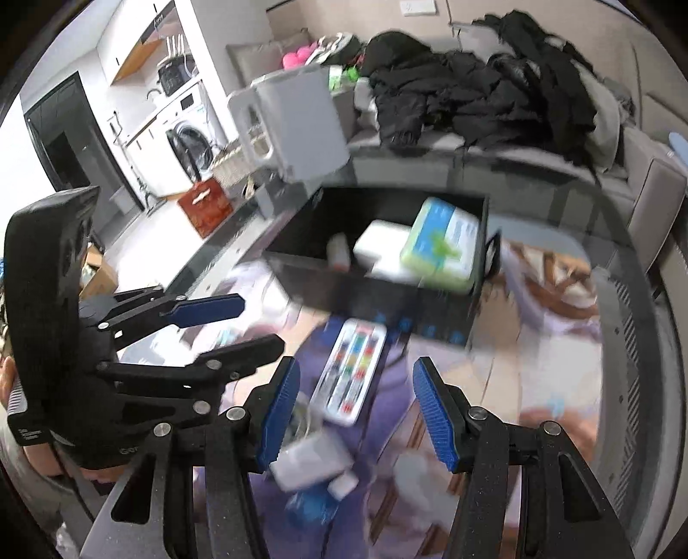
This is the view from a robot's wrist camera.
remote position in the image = (x=351, y=372)
